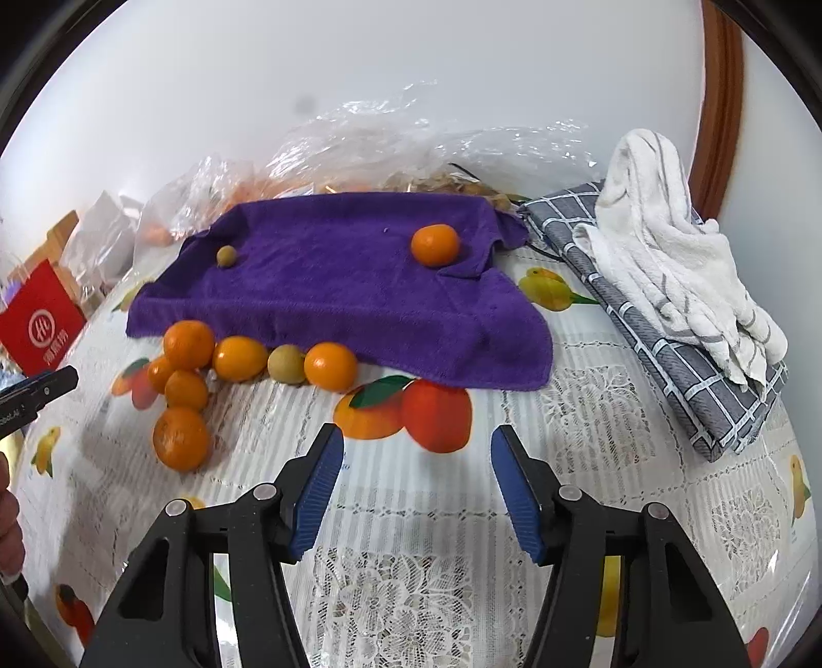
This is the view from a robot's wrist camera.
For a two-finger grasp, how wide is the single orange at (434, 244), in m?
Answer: 0.044 metres
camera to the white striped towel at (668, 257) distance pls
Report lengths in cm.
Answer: 19.2 centimetres
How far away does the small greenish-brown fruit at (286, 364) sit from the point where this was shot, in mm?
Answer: 189 millimetres
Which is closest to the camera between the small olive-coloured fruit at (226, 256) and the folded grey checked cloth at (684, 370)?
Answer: The folded grey checked cloth
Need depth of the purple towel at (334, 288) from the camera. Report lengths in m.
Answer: 0.263 metres
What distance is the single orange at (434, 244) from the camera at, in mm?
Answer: 256 millimetres
